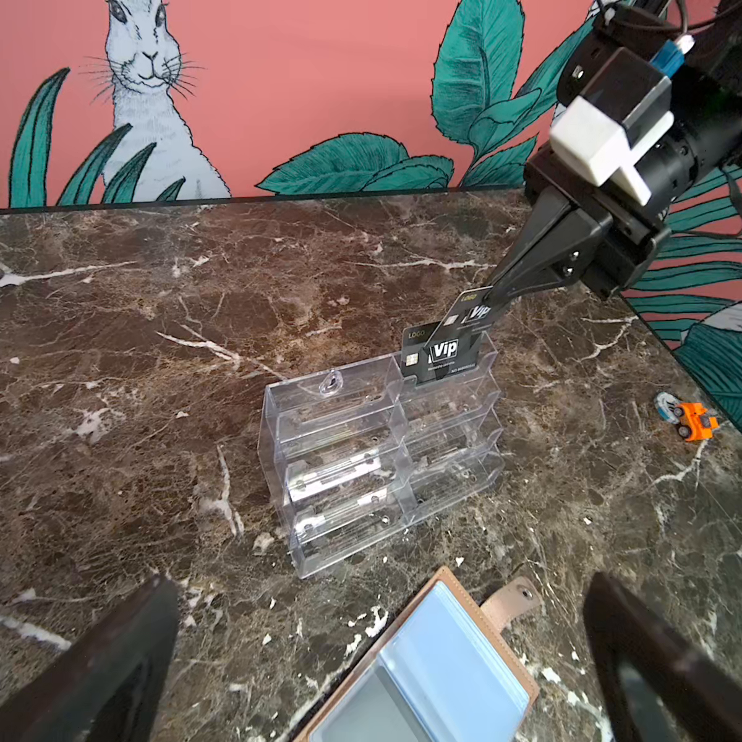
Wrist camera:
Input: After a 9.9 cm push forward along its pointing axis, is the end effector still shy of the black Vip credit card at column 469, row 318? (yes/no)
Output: yes
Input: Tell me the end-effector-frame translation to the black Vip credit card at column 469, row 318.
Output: Move the gripper 7.1 cm right, 3.2 cm down and 24.2 cm forward.
